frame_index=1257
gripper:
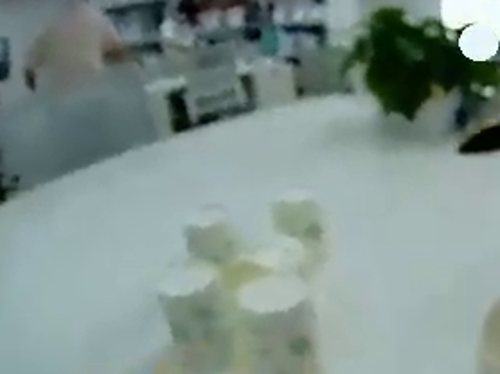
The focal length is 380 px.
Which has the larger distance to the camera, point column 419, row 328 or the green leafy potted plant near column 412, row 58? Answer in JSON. {"result": "green leafy potted plant near column 412, row 58"}
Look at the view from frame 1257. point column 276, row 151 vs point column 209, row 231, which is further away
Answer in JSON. {"result": "point column 276, row 151"}
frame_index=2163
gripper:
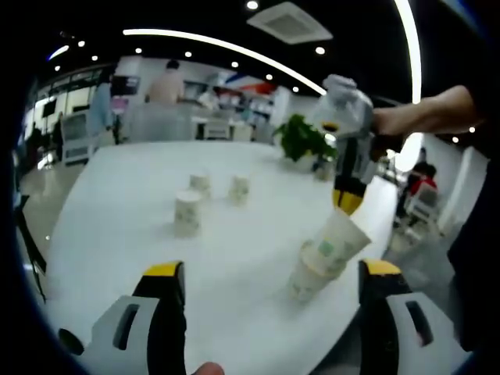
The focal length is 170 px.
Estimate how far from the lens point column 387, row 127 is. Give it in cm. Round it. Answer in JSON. {"result_cm": 17}
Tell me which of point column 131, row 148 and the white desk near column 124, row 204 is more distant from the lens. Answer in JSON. {"result": "point column 131, row 148"}
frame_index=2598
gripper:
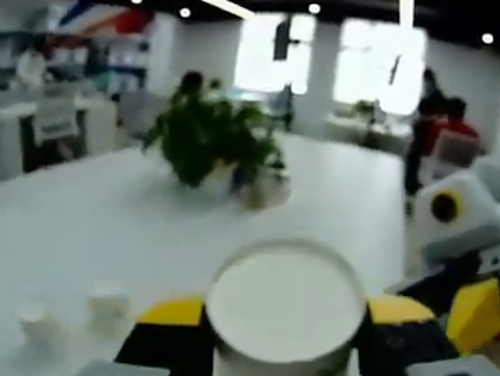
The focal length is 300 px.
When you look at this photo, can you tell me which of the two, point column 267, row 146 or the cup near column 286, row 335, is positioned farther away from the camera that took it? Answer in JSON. {"result": "point column 267, row 146"}
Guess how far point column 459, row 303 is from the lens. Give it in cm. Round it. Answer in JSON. {"result_cm": 17}
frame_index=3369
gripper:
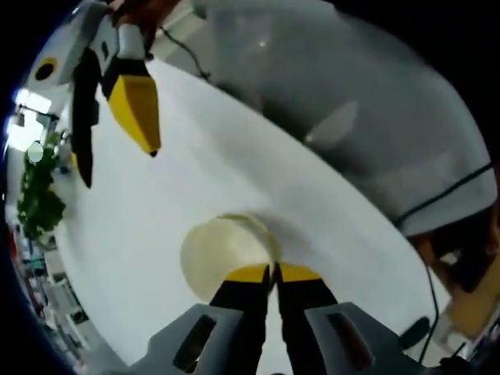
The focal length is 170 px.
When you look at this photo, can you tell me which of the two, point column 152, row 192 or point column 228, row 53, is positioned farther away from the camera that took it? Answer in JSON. {"result": "point column 152, row 192"}
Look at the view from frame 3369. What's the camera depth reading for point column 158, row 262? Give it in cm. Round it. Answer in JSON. {"result_cm": 26}
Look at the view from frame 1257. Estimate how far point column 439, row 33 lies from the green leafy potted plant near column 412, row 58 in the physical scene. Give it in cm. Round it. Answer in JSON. {"result_cm": 12}
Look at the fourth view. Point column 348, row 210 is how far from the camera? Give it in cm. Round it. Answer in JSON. {"result_cm": 20}
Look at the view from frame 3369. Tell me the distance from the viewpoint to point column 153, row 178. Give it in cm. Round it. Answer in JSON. {"result_cm": 28}
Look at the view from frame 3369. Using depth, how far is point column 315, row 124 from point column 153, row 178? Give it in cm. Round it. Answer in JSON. {"result_cm": 28}
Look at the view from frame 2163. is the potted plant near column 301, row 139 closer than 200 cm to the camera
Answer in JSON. {"result": true}
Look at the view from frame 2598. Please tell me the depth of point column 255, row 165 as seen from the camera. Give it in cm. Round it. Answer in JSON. {"result_cm": 83}
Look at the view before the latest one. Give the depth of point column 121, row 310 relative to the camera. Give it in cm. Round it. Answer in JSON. {"result_cm": 36}
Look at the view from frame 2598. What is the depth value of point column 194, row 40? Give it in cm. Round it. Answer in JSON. {"result_cm": 588}
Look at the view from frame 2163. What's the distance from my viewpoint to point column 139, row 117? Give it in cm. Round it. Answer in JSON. {"result_cm": 73}
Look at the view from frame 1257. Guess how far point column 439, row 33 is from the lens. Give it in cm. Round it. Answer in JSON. {"result_cm": 71}
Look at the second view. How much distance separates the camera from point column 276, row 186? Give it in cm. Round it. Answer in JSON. {"result_cm": 62}
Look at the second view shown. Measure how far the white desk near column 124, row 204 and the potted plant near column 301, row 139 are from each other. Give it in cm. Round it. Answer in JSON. {"result_cm": 76}
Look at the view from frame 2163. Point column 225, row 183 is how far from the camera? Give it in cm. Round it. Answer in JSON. {"result_cm": 55}
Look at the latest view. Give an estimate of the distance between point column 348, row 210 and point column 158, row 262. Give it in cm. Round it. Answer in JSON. {"result_cm": 32}
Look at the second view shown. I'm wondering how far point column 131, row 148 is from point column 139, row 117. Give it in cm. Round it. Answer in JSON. {"result_cm": 23}
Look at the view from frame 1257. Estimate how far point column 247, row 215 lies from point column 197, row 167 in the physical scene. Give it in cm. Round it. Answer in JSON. {"result_cm": 29}
